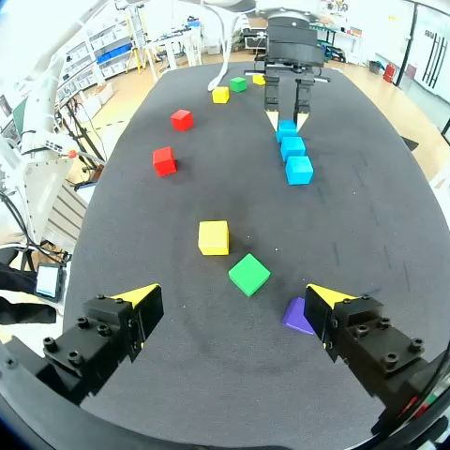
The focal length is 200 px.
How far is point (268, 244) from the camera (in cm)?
23.4
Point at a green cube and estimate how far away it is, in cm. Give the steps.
Location: (249, 274)
Edge pixels: (238, 263), (261, 286)
Apparent size = sqrt((261 - 238)^2 + (286 - 263)^2) = 33 px
Actual size ≈ 3.2 cm
Depth = focal length * actual size / apparent size = 200 * 3.2 / 33 = 19.4 cm
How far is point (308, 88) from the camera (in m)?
0.251
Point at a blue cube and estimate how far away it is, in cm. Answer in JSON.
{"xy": [300, 169], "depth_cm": 25.1}
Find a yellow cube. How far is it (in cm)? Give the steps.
Location: (212, 232)
Edge pixels: (199, 238), (228, 238)
Apparent size = 228 - 199 = 29 px
Actual size ≈ 3.1 cm
Depth = focal length * actual size / apparent size = 200 * 3.1 / 29 = 21.4 cm
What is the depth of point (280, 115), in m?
0.364
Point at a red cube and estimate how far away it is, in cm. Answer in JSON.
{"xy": [164, 163], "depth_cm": 27.5}
